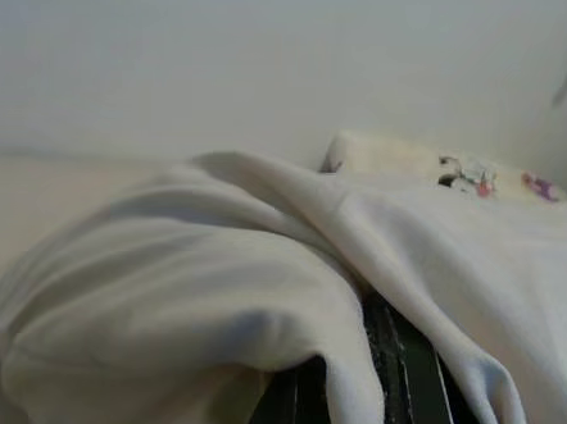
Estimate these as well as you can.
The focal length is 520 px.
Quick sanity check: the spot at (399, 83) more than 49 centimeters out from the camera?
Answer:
Yes.
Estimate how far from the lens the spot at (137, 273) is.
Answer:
13.0 centimeters.
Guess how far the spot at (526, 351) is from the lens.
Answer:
8.4 centimeters.
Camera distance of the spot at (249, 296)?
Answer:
9.3 centimeters.
